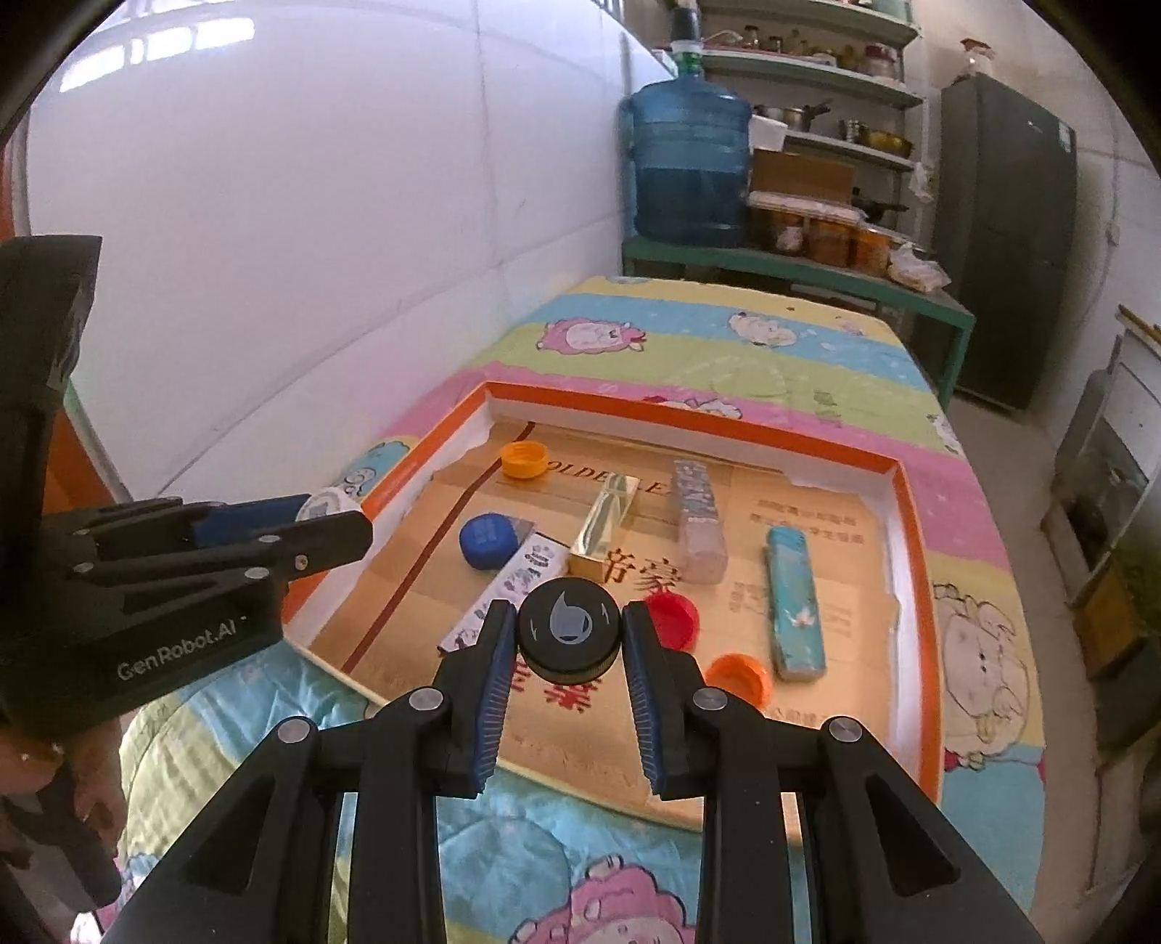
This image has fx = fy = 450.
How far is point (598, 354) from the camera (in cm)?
43.0
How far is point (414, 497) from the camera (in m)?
0.271
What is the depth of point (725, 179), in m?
0.738
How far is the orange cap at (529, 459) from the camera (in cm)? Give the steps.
Physical span: about 3.0 cm
Opposite edges: (500, 459), (547, 459)
Apparent span = 547 - 500 = 47 px
Depth = focal length * physical span / apparent span = 450 * 3.0 / 47 = 28.7 cm
